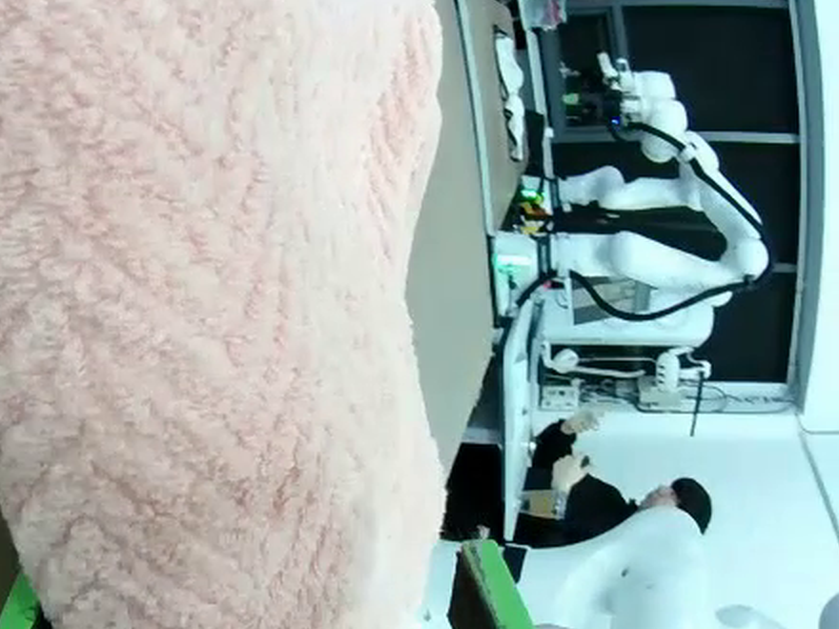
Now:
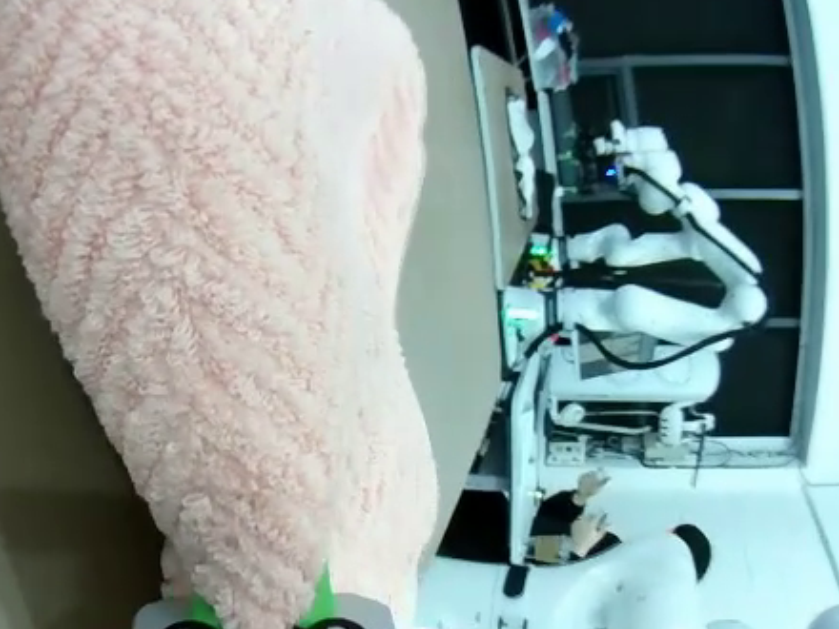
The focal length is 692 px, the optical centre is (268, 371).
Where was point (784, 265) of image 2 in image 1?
[782, 210]
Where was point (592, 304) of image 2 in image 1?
[586, 250]
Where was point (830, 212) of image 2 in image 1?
[826, 159]
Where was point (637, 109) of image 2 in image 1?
[628, 49]
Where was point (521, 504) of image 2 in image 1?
[515, 456]
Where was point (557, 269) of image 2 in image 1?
[549, 212]
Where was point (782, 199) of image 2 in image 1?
[778, 142]
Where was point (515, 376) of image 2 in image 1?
[508, 323]
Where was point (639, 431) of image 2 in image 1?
[634, 375]
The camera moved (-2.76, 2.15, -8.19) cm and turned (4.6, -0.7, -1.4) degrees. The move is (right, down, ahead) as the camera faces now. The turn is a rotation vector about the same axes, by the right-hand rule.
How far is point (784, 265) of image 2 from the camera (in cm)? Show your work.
Same point in image 1: (782, 210)
Lens distortion: too large to triangulate
Depth: about 354.4 cm
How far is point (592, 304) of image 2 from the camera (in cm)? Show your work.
Same point in image 1: (586, 250)
Lens distortion: too large to triangulate
Depth: about 163.9 cm
